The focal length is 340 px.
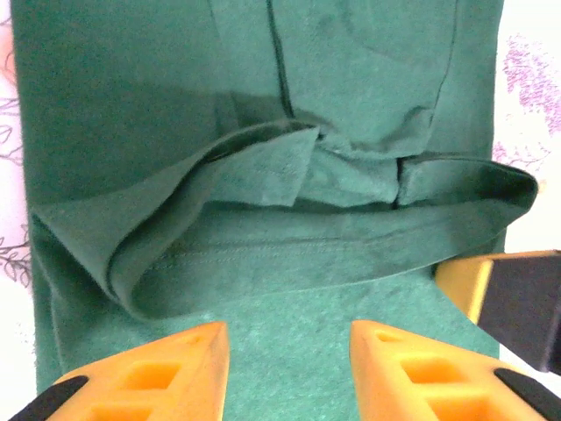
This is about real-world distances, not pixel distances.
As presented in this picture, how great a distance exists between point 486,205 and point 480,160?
3.0cm

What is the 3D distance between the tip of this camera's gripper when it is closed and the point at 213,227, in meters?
0.053

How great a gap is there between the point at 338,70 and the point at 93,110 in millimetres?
122

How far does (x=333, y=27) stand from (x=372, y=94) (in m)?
0.042

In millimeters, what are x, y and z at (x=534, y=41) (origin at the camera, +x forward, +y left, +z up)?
(303, -225, 152)

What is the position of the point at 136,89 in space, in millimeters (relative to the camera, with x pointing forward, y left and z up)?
(128, 55, 46)

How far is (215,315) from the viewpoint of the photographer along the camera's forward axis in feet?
0.489

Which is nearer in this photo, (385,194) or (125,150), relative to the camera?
(125,150)

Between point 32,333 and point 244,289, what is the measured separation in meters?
0.073

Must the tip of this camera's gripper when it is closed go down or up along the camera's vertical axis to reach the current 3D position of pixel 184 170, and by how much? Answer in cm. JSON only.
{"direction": "up", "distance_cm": 4.7}

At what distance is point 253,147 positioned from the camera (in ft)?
0.413

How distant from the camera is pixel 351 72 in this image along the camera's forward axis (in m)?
0.186

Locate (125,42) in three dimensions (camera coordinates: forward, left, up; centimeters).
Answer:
(12.5, 5.8, 6.2)

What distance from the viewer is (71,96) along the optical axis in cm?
11.5

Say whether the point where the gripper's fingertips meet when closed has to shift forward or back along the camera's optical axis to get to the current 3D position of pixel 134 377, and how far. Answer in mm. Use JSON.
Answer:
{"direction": "back", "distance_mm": 24}

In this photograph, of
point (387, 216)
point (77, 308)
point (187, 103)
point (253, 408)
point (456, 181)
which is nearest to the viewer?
point (77, 308)

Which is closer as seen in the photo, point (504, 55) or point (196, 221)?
point (196, 221)

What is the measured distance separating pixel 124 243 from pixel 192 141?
61mm

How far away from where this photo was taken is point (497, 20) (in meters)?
0.265

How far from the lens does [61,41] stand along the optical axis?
11.3cm

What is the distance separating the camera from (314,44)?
0.172m

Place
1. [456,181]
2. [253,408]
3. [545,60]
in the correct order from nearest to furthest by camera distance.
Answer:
[253,408]
[456,181]
[545,60]

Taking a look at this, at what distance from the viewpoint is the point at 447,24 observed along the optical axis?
23.2 cm

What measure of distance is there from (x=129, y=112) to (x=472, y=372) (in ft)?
0.427

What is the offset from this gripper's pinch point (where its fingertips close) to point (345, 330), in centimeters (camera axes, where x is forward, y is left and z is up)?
(10.2, -3.4, -3.4)

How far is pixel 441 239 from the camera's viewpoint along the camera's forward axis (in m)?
0.204

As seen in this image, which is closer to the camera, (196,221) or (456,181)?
(196,221)
